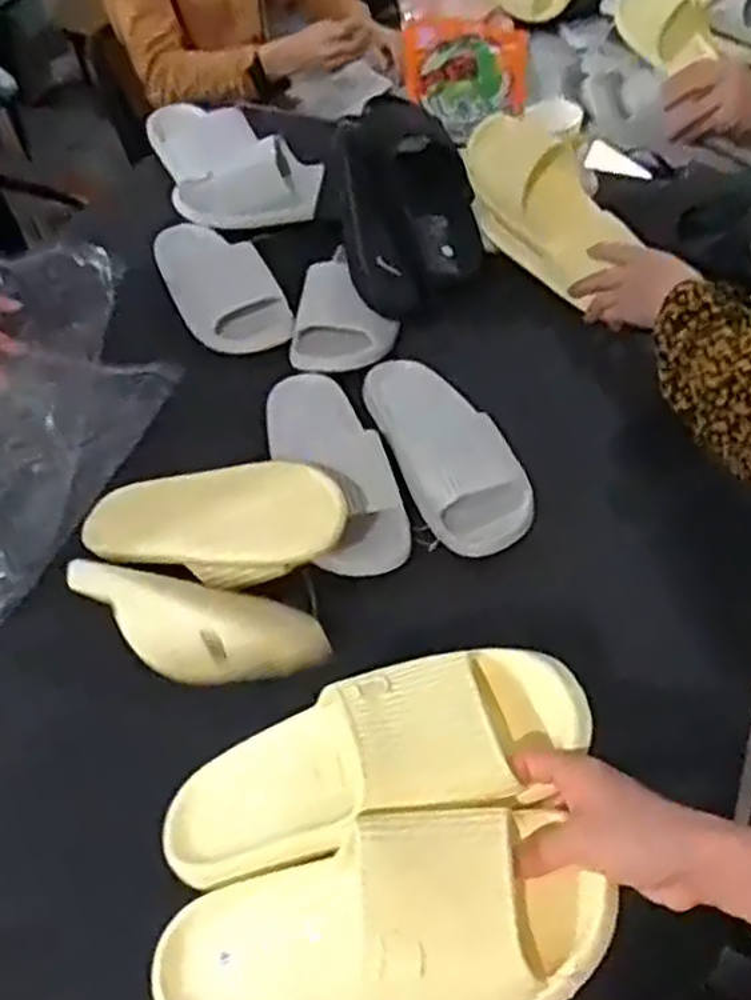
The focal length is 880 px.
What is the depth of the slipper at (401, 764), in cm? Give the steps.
Opposite edges: (163, 821), (588, 702)
Physical size across the view ≈ 26.2 cm
Size in pixels = √((588 − 163)² + (821 − 702)²) = 441 px
Distance from the camera = focal length × physical size / size in pixels = 880 × 26.2 / 441 = 52.3 cm
